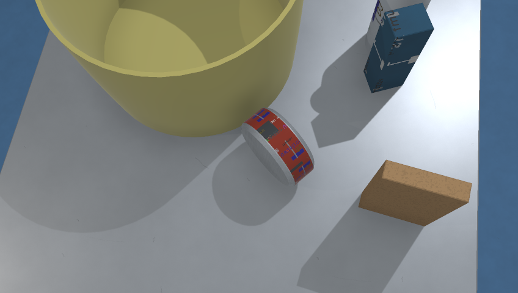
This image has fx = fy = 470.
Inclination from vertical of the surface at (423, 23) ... 90 degrees
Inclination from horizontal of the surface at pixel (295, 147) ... 31 degrees
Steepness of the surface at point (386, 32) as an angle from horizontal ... 90 degrees
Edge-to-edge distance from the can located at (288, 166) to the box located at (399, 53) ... 4.7 inches
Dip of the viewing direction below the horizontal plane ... 71 degrees
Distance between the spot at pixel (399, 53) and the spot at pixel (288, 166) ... 6.4 inches
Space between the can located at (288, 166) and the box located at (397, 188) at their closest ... 2.3 inches
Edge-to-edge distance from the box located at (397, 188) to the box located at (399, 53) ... 4.8 inches
